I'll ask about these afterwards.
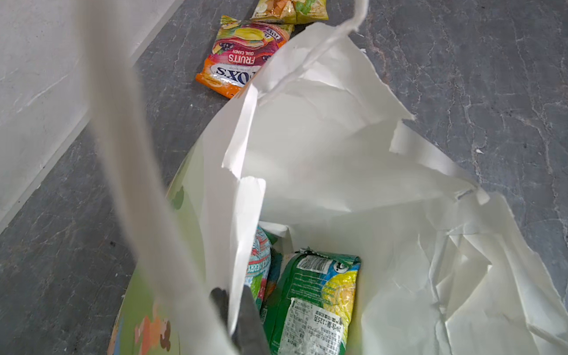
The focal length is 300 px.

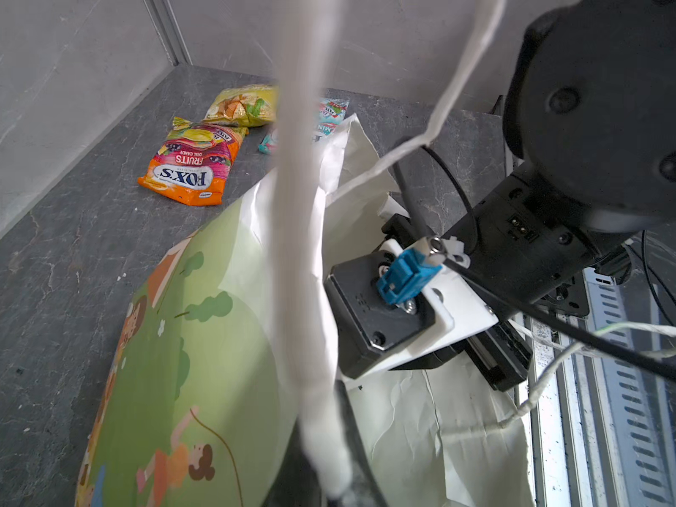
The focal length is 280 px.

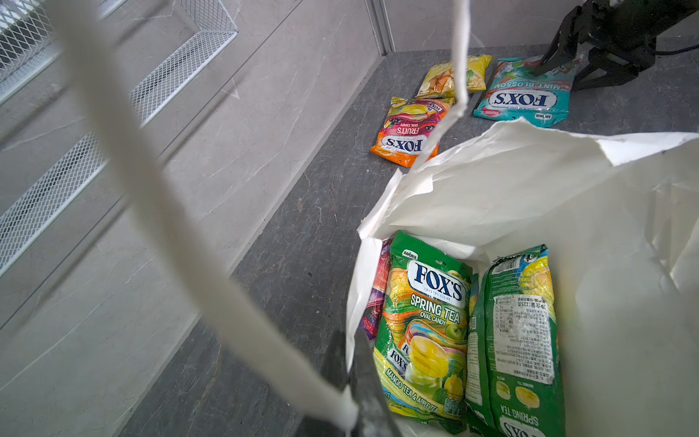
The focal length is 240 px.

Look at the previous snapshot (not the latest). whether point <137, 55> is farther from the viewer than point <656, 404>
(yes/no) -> Yes.
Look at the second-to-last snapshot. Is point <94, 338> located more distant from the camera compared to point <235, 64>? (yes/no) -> No.
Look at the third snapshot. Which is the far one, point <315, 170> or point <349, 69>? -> Point <349, 69>.
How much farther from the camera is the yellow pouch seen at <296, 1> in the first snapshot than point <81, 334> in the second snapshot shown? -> 14.1 centimetres.
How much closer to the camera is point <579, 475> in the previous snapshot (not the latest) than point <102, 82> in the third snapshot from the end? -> 17.8 centimetres.
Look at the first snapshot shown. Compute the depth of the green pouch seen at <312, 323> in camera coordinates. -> Roughly 24.3 centimetres.
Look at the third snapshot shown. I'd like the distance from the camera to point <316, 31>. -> Roughly 55.3 centimetres.
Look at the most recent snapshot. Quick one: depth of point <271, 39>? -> Roughly 48.3 centimetres.
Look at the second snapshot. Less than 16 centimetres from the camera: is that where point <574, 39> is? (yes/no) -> Yes.
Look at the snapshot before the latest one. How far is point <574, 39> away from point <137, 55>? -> Roughly 76.0 centimetres.
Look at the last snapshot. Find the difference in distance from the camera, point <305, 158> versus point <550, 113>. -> Roughly 22.1 centimetres.
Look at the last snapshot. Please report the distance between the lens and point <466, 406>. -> Roughly 20.5 centimetres.
